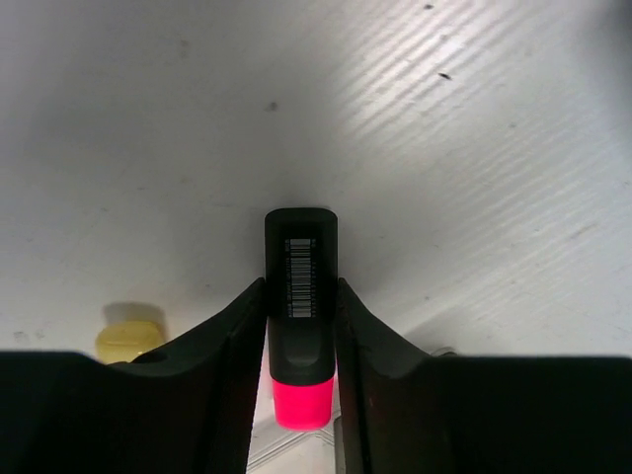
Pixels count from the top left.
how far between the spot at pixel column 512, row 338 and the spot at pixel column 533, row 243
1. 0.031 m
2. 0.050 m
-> 2
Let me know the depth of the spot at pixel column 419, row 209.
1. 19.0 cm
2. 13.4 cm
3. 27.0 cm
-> 2
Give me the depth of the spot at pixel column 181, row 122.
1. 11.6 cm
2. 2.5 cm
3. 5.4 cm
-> 1
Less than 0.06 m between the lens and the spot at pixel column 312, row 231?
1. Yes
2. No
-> 2
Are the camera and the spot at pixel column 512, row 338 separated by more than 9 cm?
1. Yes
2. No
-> 1
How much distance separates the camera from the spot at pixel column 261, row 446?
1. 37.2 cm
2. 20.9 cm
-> 2
